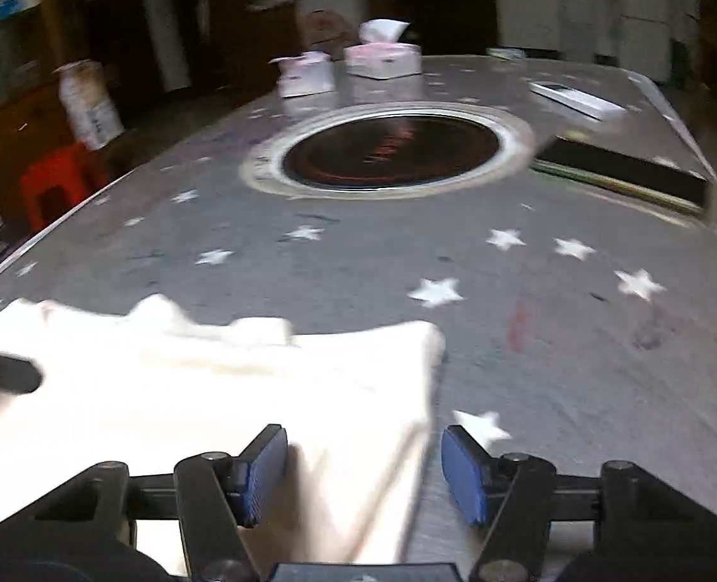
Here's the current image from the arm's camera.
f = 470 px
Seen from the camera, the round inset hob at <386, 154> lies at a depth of 0.472 m.
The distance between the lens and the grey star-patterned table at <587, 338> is 0.221 m.
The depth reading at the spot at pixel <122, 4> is 3.750 m.
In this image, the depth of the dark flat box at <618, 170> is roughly 0.358 m.
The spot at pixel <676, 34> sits 3.122 m from the camera.
